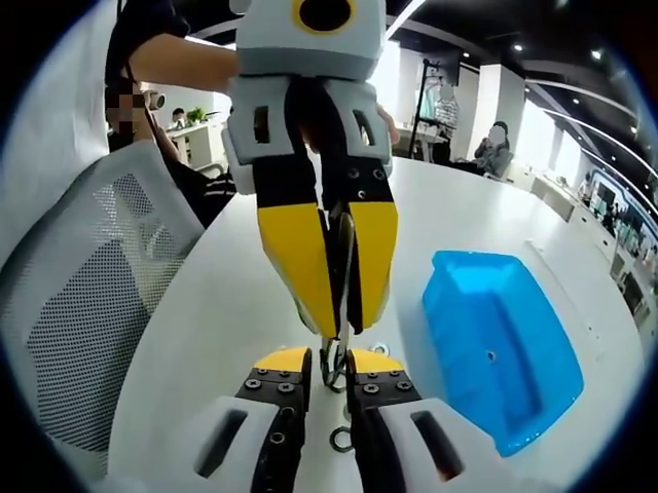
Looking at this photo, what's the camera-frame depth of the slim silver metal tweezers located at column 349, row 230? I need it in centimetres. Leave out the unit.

7.6

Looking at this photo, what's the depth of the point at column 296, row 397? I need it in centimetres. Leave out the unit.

6.6

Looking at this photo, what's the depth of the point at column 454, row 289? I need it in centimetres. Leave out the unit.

13.5

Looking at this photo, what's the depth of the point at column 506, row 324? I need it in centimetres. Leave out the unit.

16.1

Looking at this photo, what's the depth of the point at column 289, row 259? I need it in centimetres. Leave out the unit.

6.7

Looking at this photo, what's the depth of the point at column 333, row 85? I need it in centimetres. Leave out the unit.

9.1

